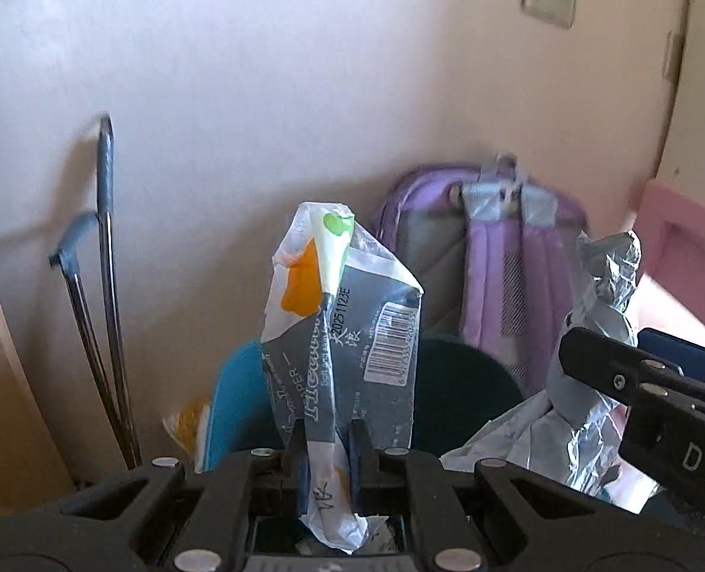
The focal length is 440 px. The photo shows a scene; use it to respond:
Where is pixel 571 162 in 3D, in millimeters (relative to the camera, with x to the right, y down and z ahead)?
(326, -188, 590)

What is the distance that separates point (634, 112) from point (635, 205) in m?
0.169

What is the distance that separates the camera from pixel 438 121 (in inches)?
20.63

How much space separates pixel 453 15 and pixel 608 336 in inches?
18.42

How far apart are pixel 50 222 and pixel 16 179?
0.076 m

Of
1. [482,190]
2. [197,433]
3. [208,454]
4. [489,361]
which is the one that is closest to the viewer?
[208,454]

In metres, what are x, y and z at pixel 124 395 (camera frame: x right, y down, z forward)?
(-0.307, 0.143, 0.530)

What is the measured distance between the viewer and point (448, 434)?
380 millimetres

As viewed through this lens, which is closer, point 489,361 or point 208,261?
point 489,361

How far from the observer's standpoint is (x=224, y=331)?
1.989ft

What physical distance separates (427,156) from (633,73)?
0.383 m

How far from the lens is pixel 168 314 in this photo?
57.1cm

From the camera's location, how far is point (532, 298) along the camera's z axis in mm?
508

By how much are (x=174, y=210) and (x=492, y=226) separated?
1.244ft

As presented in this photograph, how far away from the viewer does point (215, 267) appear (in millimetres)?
556

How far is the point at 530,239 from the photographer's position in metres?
0.512

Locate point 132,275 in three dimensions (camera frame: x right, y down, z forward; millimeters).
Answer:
(-286, -18, 531)

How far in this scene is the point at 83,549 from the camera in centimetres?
5.1

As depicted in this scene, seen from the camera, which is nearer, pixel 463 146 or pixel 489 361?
pixel 489 361

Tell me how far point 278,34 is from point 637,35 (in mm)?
536

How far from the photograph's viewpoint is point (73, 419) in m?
0.624

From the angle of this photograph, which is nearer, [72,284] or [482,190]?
[72,284]

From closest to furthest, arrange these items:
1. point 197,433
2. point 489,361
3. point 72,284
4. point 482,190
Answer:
point 489,361 < point 72,284 < point 482,190 < point 197,433
